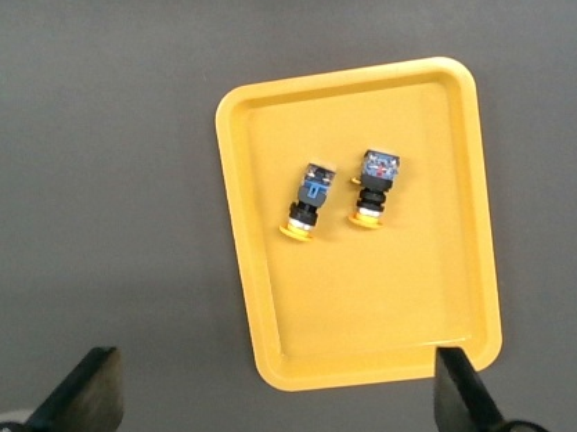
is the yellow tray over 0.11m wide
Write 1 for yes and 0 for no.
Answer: 1
